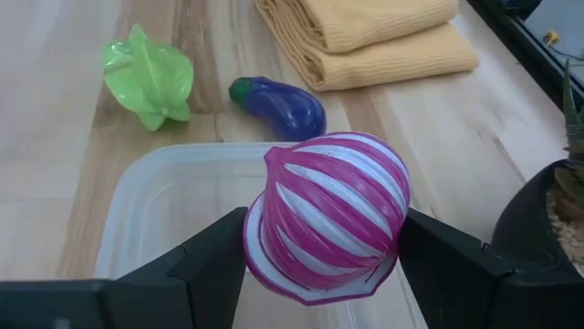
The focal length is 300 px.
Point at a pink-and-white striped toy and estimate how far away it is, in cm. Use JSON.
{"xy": [329, 209], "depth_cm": 7.9}
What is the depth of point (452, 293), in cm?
7.2
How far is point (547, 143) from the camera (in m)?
0.257
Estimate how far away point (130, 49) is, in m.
0.178
